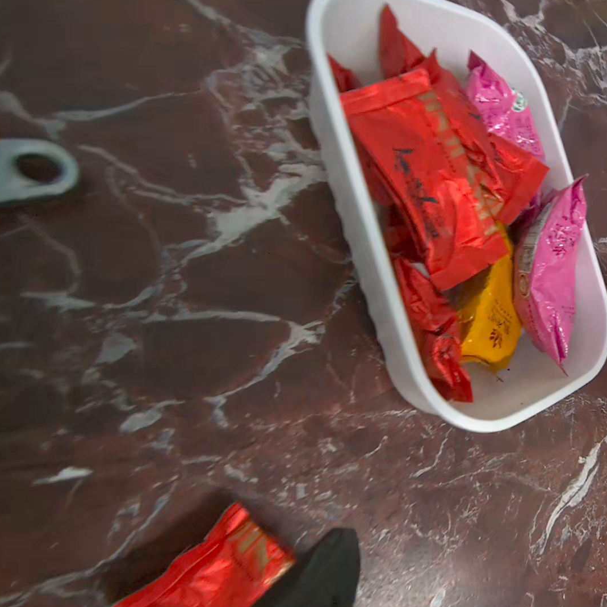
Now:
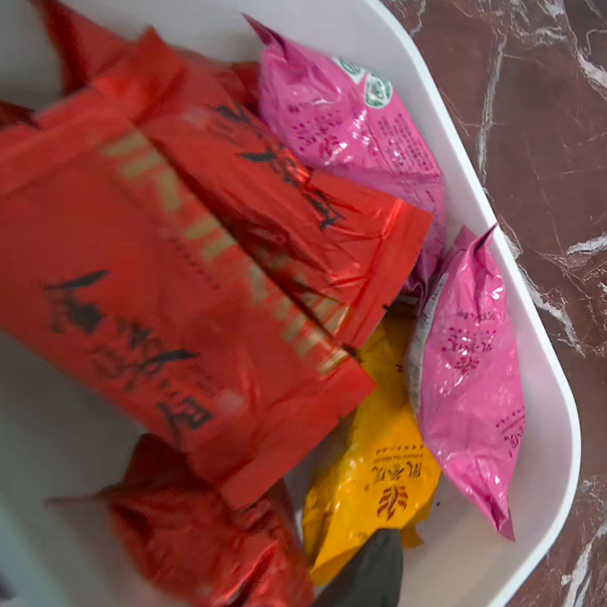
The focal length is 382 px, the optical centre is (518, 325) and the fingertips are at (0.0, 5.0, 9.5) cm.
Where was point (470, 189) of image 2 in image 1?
[562, 165]
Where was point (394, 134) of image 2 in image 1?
[523, 127]
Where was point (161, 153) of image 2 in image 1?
[440, 103]
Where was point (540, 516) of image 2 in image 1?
[579, 367]
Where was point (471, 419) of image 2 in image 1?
[557, 285]
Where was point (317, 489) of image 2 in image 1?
[463, 309]
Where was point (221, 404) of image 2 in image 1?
[444, 231]
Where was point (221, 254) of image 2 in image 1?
[458, 156]
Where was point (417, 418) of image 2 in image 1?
[522, 284]
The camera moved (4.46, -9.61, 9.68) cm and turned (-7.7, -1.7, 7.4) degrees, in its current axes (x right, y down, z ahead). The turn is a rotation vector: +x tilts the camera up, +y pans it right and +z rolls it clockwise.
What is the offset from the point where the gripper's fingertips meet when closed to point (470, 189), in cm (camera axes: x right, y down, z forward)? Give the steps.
In image 1: (562, 165)
Lens distortion: small, but non-square pixels can throw off triangulation
Depth ≈ 16.6 cm
Right of the camera ≈ -2.1 cm
Down from the camera ≈ -5.5 cm
Offset = (right, down, depth) − fingertips = (-2.1, -5.5, 16.6) − (0.0, 5.0, 9.5) = (-2.1, -10.5, 7.1) cm
Between the fingers? no
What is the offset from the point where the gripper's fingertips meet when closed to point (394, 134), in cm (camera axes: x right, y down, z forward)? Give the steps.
In image 1: (523, 127)
Lens distortion: small
Corrected for the turn = (523, 127) rotated by (7.7, 1.7, -7.4) degrees = (504, 57)
Shift in x = 504 − 394 = 110 px
Pixels from centre = 504 − 518 = -14 px
Depth = (focal length × move right − pixels from centre × move ahead) / shift = (382 × 4.46 − (-14) × 9.68) / 110 = (1703.72 − (-135.52)) / 110 = 1839.24 / 110 = 16.7 cm
Right of the camera ≈ -5.4 cm
Down from the camera ≈ -7.8 cm
Offset = (right, down, depth) − fingertips = (-5.4, -7.8, 16.7) − (0.0, 5.0, 9.5) = (-5.4, -12.8, 7.2) cm
Between the fingers? no
